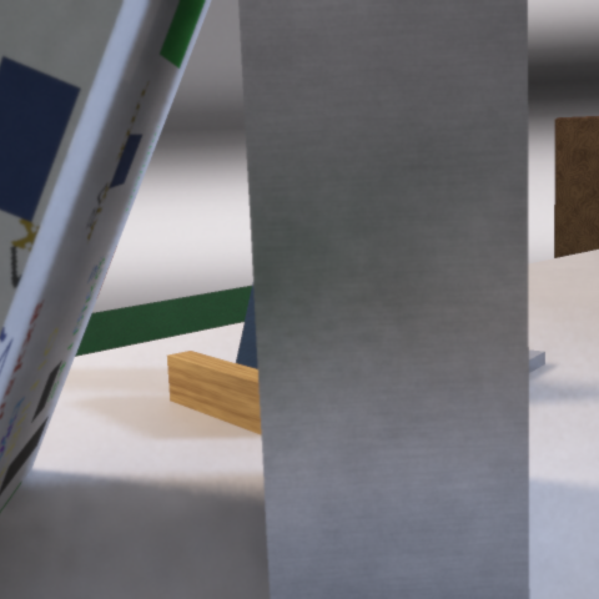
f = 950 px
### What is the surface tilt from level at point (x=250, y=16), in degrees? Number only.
90

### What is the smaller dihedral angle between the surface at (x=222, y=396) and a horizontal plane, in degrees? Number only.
90

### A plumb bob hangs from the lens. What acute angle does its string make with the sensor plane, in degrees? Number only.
10

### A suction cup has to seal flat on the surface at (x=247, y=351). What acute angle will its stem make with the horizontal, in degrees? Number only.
27

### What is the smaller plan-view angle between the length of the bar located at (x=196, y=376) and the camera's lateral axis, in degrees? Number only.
52

